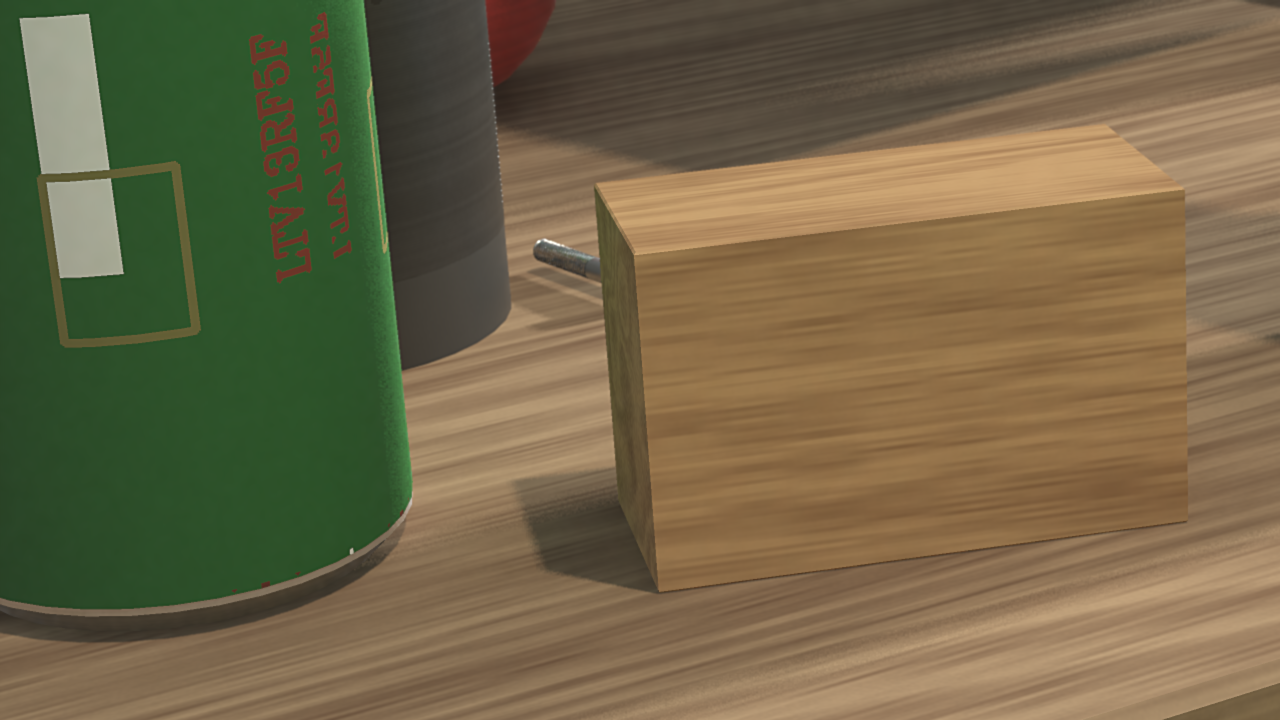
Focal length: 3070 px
nearer item, the surface at (826,478) vs the surface at (702,110): the surface at (826,478)
nearer item, the surface at (145,357) vs the surface at (895,140): the surface at (145,357)
3D distance between the surface at (145,357) and the surface at (826,478): 8.9 cm
the surface at (702,110)–the block seen at (895,353) distance: 23.3 cm
range offset the surface at (498,62) behind the block seen at (895,353): 22.3 cm
the surface at (195,249) depth from viewpoint: 38.1 cm
camera range to the surface at (1138,229): 39.5 cm
